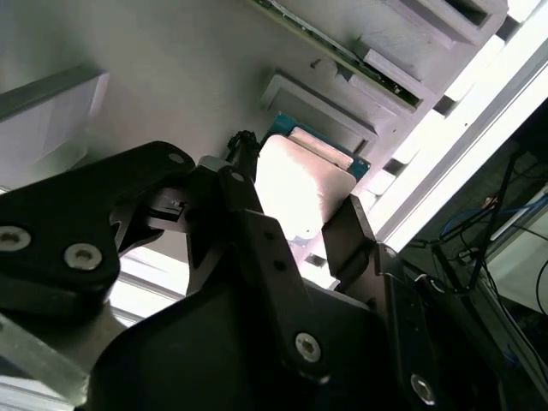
[INFO] viewer distance to the point at <473, 217>: 1.039 metres
[INFO] est. distance the point at <163, 197> to the point at <110, 79>: 0.094 metres
[INFO] viewer distance to the point at <527, 247>: 1.101 metres
[INFO] the point at <163, 197> camera depth: 0.101 metres
[INFO] the point at <432, 61> camera distance: 0.153 metres
[INFO] the point at <320, 86> z-depth: 0.160 metres
